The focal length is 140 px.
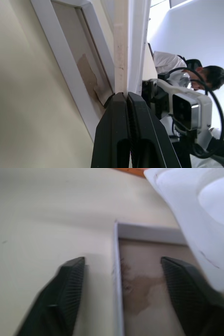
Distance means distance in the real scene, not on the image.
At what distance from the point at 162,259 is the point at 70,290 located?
6.1 centimetres

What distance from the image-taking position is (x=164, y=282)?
10.7 cm

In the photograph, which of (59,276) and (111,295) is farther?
(111,295)

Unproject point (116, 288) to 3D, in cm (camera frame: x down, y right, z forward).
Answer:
(2.2, 0.3, 8.6)

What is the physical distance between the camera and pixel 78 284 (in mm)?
85

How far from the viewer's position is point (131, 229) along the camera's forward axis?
11.4cm

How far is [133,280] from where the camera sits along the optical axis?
10.6cm

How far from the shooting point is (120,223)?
0.110 meters

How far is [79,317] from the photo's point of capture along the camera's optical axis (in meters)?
0.086

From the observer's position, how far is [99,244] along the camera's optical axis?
119 mm

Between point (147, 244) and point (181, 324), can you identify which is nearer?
point (181, 324)

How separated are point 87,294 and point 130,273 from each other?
0.115ft

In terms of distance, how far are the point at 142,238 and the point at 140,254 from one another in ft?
0.049

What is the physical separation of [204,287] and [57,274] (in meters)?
0.067

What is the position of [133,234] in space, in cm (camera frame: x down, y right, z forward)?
(-1.4, 1.8, 11.9)

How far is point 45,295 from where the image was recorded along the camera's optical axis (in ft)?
0.199

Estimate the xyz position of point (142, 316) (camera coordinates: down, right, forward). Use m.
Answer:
(0.042, 0.019, 0.092)

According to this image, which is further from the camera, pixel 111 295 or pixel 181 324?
pixel 111 295

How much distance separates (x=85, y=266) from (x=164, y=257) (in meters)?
0.056

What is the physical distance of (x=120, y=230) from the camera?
0.115m
